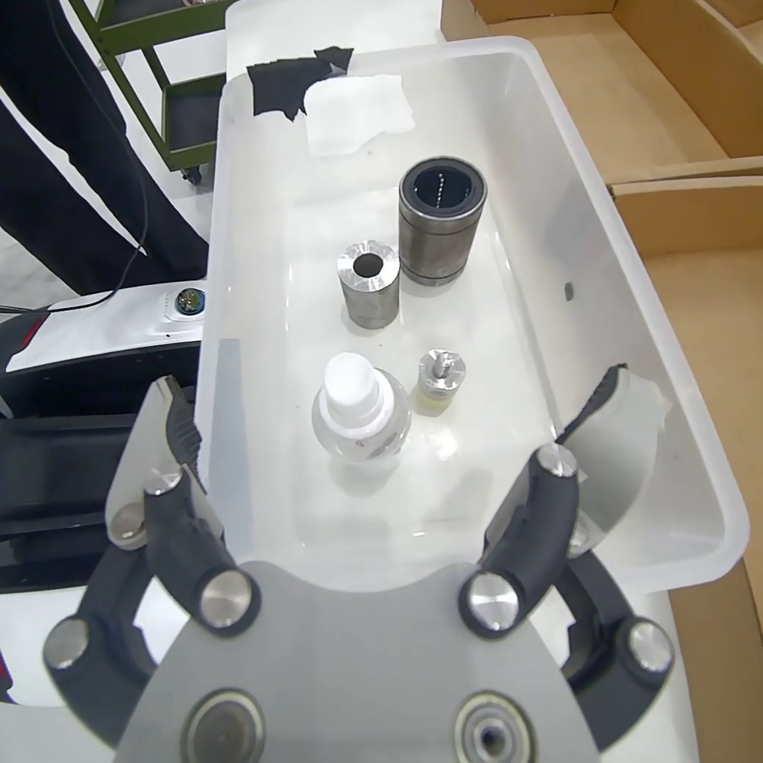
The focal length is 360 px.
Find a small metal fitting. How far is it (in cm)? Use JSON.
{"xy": [441, 381], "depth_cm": 18.9}
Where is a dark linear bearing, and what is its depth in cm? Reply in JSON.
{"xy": [441, 222], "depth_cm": 20.0}
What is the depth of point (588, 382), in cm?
18.6
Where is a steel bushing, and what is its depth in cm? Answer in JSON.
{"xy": [368, 283], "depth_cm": 20.9}
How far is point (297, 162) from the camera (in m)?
0.27
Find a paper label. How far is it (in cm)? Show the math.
Position in the image: (349, 115)
Edge pixels: (306, 122), (409, 104)
Size in the image = sqrt((409 - 306)**2 + (122 - 104)**2) = 105 px
Real size ~ 7.2 cm
Distance = focal length * real size / size in the image = 360 * 7.2 / 105 = 24.7 cm
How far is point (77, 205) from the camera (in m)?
0.65
